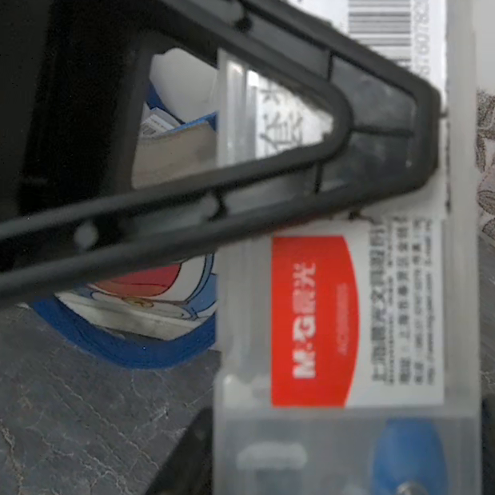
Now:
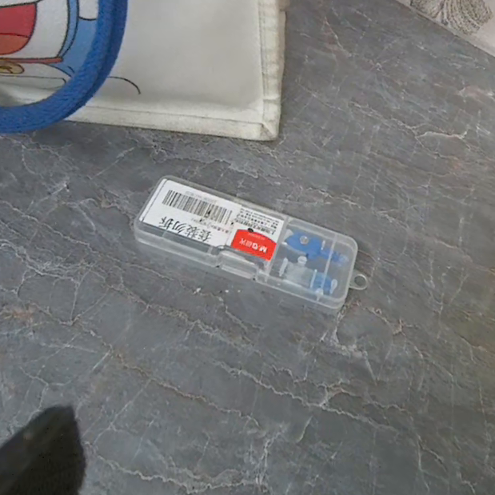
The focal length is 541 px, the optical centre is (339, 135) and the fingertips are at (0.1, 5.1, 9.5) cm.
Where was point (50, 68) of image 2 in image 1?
[175, 307]
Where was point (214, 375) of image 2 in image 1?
out of view
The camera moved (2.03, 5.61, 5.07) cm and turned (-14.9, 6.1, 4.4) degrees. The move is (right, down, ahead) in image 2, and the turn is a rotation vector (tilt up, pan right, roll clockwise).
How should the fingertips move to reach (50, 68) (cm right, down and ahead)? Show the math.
Match in image 1: (175, 307)
Lens distortion: small, but non-square pixels can throw off triangulation
Depth ≈ 28.4 cm
Right of the camera ≈ -15.2 cm
Down from the camera ≈ -3.3 cm
From the fingertips = (right, down, depth) - fingertips = (-15.2, -3.3, 28.4) - (0.1, 5.1, 9.5) = (-15.3, -8.4, 18.9) cm
If I closed now, would that point be between the fingertips? no
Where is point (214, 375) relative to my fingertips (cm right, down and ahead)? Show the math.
Match in image 1: out of view, so can't triangulate
Depth ≈ 27.4 cm
Right of the camera ≈ -6.3 cm
Down from the camera ≈ 11.4 cm
From the fingertips = (right, down, depth) - fingertips = (-6.3, 11.4, 27.4) - (0.1, 5.1, 9.5) = (-6.4, 6.3, 17.9) cm
If I closed now, would that point be between the fingertips? no
